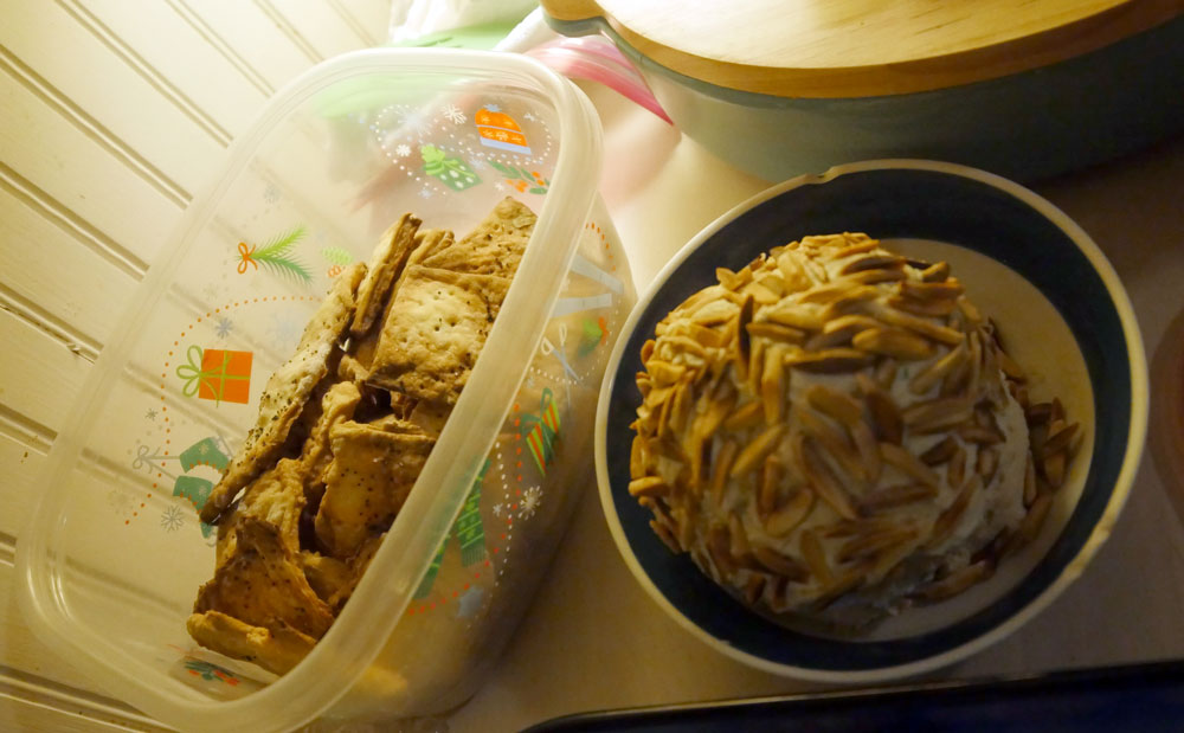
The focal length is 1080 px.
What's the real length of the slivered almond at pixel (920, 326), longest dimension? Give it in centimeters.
2

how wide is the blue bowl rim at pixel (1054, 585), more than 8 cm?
yes

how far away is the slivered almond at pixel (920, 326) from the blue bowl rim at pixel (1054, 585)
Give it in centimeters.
6

